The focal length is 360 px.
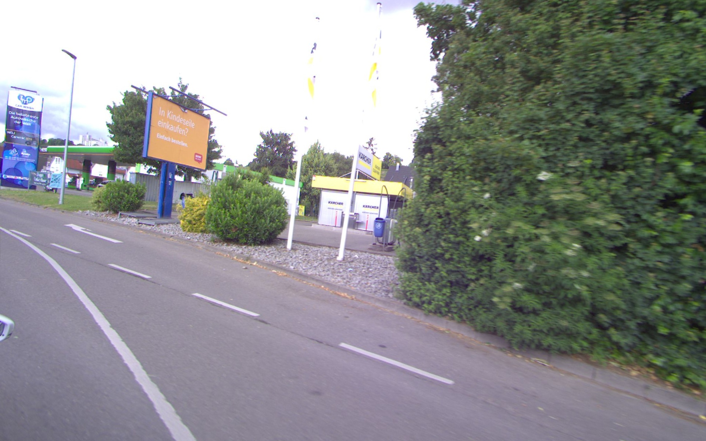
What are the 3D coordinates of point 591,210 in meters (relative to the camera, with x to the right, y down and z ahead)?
(2.69, -0.22, 4.13)

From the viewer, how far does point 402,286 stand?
8.08 m

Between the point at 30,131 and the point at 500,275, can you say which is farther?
the point at 30,131

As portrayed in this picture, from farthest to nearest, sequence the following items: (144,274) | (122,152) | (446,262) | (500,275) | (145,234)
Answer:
1. (122,152)
2. (145,234)
3. (144,274)
4. (446,262)
5. (500,275)

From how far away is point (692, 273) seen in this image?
3948 mm

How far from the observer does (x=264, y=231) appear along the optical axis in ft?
38.4

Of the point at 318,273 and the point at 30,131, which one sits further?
the point at 30,131

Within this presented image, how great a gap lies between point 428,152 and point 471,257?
2103 mm

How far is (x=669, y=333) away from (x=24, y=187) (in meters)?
38.4

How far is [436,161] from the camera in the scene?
634cm

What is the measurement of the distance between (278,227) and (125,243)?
4.57m

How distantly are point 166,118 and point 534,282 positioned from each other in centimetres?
1658

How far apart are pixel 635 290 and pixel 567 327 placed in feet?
2.80

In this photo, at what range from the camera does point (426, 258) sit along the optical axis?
6.20 m

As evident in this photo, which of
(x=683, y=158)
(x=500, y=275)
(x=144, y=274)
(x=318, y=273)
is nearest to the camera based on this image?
(x=683, y=158)

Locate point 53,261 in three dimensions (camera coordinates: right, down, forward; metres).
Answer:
(-6.22, 0.61, 7.49)

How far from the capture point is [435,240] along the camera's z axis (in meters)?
6.06

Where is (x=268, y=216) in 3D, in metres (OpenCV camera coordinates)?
(-2.81, -0.44, 11.82)

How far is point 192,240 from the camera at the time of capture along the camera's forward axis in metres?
12.4

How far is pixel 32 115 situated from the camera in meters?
28.4

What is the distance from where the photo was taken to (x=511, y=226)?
16.1ft

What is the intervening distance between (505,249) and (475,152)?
5.02 feet

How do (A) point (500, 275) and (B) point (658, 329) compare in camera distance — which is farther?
(A) point (500, 275)
